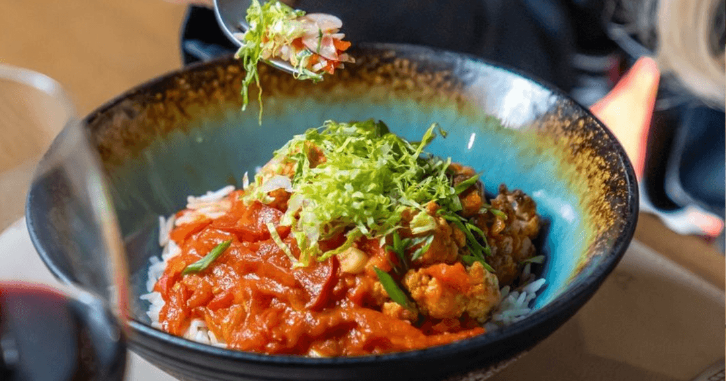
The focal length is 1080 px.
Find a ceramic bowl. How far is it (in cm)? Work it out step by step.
Location: (392, 92)
Endpoints: (35, 183), (636, 188)
Size in the image = √((636 - 35)² + (188 - 183)²) = 601 px
Actual size ≈ 23.0 cm
Distance from the camera = focal length · actual size / size in the image = 1080 · 23.0 / 601 = 41.3 cm
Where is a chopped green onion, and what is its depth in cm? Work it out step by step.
Location: (207, 259)
Endpoints: (182, 274), (230, 242)
Size in the image = √((230 - 182)² + (274 - 242)²) = 58 px
Actual size ≈ 2.0 cm
Distance from the camera = focal length · actual size / size in the image = 1080 · 2.0 / 58 = 37.2 cm
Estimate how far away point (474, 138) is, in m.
0.430
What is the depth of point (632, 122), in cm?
58.5
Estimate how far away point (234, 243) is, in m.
0.369
